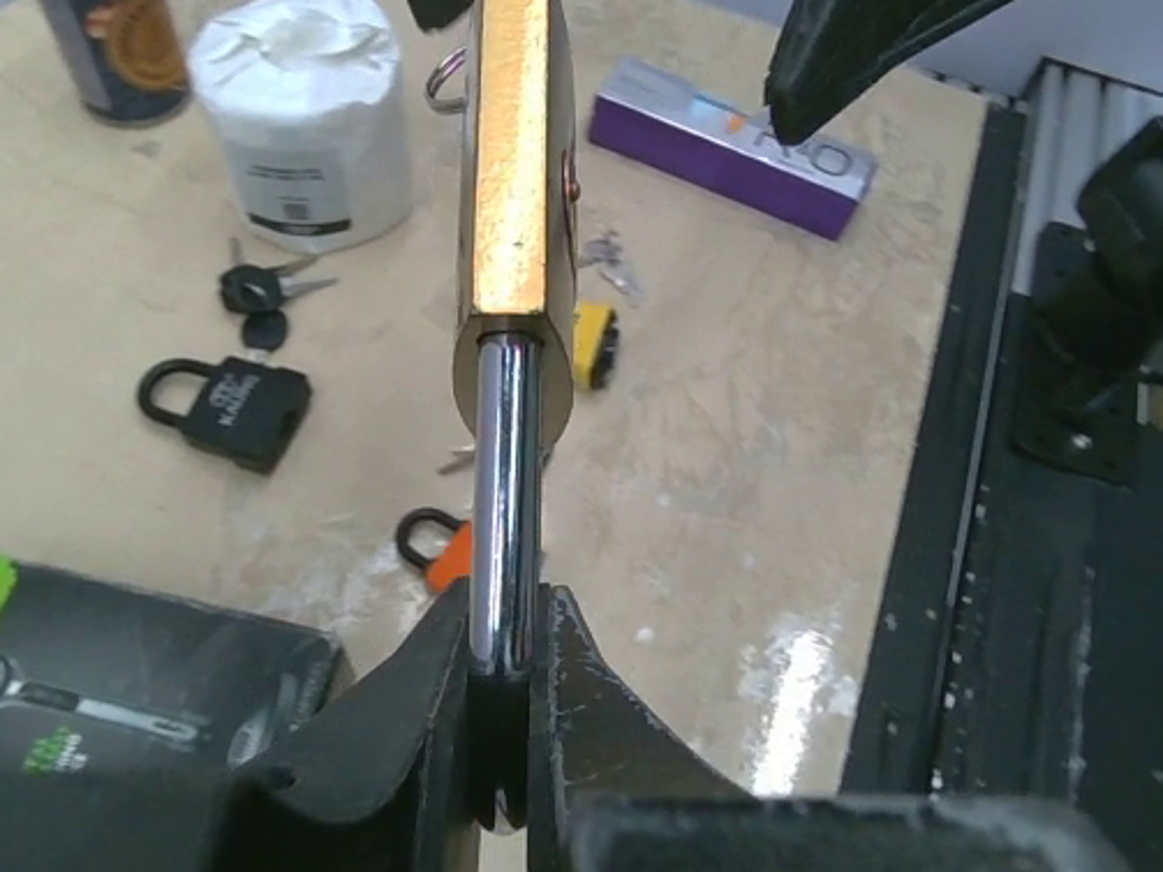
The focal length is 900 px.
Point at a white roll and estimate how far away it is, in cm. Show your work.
Location: (297, 72)
Opposite edges: (225, 151), (401, 88)
Span in pixels = sqrt((401 - 225)^2 + (151 - 88)^2) = 187 px
True span: about 10.1 cm
Distance from the camera = focal length * true span / span in pixels = 900 * 10.1 / 187 = 48.6 cm
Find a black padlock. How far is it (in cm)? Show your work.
Location: (250, 408)
Opposite edges: (202, 447), (238, 359)
Span in pixels = sqrt((238 - 202)^2 + (447 - 359)^2) = 95 px
True span: about 5.2 cm
Distance from the camera = focal length * true span / span in pixels = 900 * 5.2 / 95 = 49.3 cm
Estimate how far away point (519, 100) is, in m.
0.11
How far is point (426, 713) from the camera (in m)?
0.09
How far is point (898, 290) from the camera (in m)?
0.58
